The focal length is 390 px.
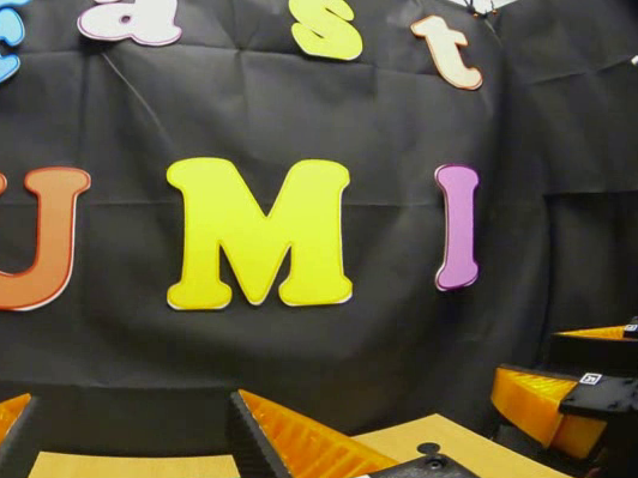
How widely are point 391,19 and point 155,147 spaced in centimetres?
73.8

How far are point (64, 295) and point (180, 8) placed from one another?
0.74 metres

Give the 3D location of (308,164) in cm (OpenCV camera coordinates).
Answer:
(-1.3, -15.4, 71.2)

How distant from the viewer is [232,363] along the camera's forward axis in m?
0.62

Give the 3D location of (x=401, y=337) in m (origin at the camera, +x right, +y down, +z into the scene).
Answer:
(0.181, 0.215, 0.754)

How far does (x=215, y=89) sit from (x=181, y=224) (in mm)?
314

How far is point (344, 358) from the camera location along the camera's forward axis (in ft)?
2.37

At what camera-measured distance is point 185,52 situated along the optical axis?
0.67 metres

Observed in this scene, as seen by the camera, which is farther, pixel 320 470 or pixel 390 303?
pixel 390 303

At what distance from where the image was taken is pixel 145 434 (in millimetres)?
557

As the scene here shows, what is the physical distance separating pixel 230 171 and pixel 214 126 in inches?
4.22

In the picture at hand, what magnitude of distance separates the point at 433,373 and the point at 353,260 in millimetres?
348

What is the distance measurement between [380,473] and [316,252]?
617 millimetres

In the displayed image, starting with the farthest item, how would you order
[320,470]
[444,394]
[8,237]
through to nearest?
[444,394], [8,237], [320,470]

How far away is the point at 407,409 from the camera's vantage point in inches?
30.81

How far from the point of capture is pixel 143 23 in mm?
646

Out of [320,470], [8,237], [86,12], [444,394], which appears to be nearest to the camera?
[320,470]

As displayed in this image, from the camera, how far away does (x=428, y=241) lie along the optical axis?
767 millimetres

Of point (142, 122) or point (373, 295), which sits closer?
point (142, 122)

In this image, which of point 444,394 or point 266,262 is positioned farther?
point 444,394

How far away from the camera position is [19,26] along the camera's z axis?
0.52m

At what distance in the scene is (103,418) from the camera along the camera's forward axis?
525 millimetres

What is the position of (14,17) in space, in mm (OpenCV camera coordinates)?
(-583, -587, 512)
